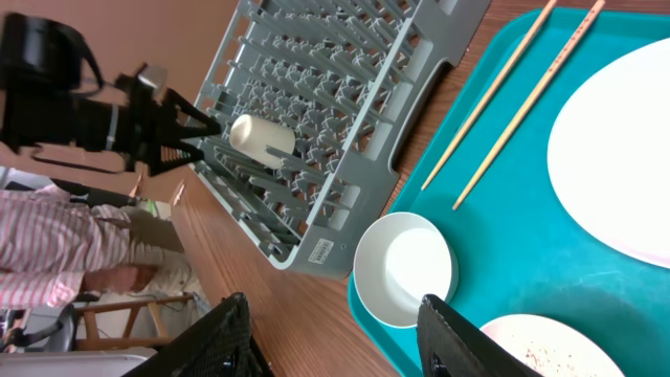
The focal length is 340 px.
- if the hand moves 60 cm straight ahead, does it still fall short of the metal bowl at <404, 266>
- No.
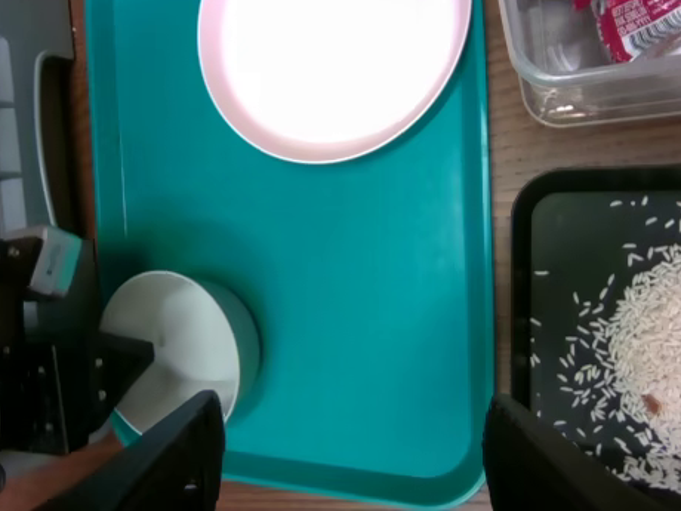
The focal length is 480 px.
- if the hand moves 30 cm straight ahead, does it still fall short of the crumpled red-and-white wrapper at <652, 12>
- No.
